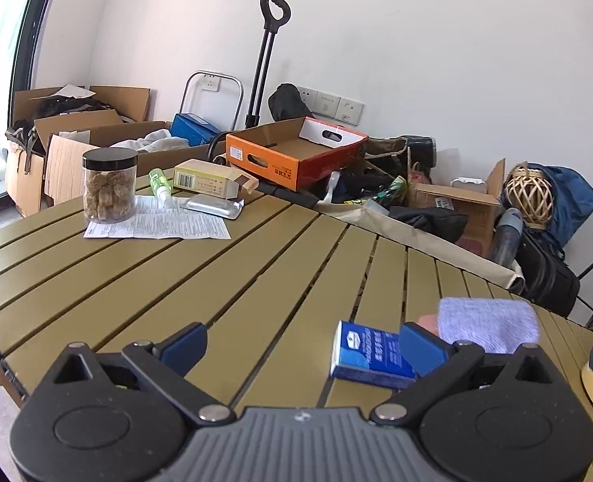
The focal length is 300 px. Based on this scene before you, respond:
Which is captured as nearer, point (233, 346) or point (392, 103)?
point (233, 346)

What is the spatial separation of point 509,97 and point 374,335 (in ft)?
3.390

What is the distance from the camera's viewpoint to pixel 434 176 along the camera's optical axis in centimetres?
88.2

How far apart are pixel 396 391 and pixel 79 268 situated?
0.349 meters

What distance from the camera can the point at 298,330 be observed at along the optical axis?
284 millimetres

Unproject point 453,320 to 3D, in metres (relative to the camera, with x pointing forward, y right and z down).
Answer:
(0.225, 0.134, 0.067)

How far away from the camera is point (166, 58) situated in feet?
3.676

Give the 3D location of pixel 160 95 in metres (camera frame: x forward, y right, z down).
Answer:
(1.195, -0.640, -0.686)

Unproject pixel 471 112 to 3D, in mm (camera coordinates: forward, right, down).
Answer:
(846, 599, -448)

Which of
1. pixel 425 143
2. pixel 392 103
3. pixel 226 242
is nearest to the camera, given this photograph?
pixel 226 242

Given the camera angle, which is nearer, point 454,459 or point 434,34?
point 454,459

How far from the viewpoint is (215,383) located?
0.206 m

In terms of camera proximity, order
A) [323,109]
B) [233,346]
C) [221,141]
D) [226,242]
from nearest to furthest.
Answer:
[233,346], [226,242], [221,141], [323,109]

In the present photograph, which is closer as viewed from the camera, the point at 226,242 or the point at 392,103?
the point at 226,242

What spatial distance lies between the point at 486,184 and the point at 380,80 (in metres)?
0.504

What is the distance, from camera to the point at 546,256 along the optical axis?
1.592 feet

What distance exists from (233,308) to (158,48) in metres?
1.415

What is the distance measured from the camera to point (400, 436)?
49 mm

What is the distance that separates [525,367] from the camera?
7.0 centimetres

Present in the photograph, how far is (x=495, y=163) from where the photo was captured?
87.1 cm

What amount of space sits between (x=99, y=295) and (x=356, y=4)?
1.151 meters

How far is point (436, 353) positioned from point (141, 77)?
1605mm

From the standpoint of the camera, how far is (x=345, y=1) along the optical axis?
832 millimetres
